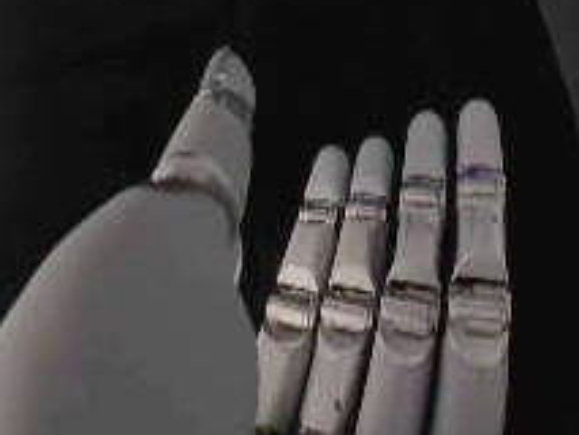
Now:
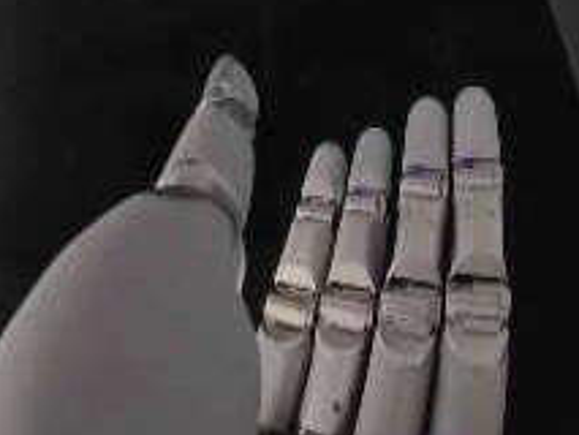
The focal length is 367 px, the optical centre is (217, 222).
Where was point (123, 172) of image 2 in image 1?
[106, 174]
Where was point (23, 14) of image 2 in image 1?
[1, 16]
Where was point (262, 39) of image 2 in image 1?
[242, 40]
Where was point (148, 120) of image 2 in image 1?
[126, 125]
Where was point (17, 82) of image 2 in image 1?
out of view
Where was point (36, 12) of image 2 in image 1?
[14, 13]
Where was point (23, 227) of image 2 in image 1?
[2, 234]
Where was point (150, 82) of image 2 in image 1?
[129, 85]
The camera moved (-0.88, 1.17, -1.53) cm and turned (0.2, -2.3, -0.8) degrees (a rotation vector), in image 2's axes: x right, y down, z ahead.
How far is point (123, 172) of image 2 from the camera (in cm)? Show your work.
In image 1: (106, 174)
Lens distortion: too large to triangulate
Depth ~ 77.5 cm
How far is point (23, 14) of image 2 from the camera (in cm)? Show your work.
In image 1: (1, 16)
Lens distortion: too large to triangulate
Depth ~ 107.8 cm
